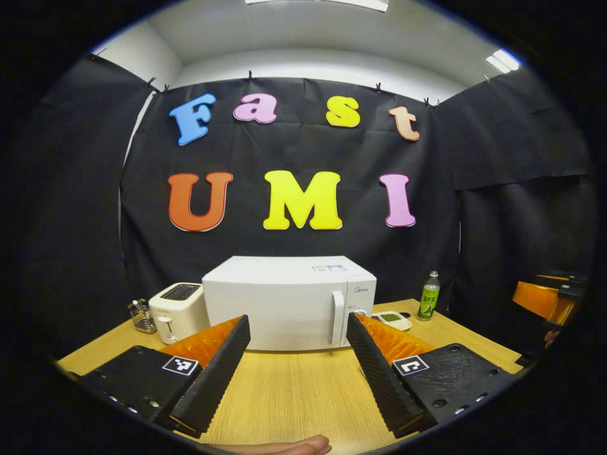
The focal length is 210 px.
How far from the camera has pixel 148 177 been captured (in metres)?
0.726

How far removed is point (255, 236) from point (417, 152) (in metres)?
0.968

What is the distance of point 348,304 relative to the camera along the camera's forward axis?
0.432m

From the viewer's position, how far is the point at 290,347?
0.415m

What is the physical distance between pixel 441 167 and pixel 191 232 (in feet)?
4.340

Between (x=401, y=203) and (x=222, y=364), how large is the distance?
3.186 ft

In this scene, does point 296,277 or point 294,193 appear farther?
point 294,193

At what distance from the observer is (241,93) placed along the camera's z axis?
84.0 cm

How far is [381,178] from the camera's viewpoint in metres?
0.880

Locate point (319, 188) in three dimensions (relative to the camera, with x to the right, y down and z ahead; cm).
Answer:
(7.2, -20.0, 88.4)

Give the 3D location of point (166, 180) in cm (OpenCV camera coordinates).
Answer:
(-63.3, -25.1, 75.8)

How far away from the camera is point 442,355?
5.7cm

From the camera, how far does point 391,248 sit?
2.852ft

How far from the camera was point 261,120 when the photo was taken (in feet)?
2.796

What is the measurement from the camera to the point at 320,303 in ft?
1.357

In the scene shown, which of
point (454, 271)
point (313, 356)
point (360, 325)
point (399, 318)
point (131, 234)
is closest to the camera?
point (360, 325)

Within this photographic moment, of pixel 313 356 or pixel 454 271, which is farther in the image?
pixel 454 271

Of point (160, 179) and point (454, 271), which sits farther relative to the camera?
point (454, 271)

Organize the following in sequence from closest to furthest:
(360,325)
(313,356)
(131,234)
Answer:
(360,325) < (313,356) < (131,234)

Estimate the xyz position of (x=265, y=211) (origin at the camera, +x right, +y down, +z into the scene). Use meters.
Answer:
(-0.164, -0.079, 0.852)

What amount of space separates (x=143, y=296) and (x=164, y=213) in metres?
0.474

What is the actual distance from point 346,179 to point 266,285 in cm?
68.6

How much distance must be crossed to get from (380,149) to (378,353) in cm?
101.9
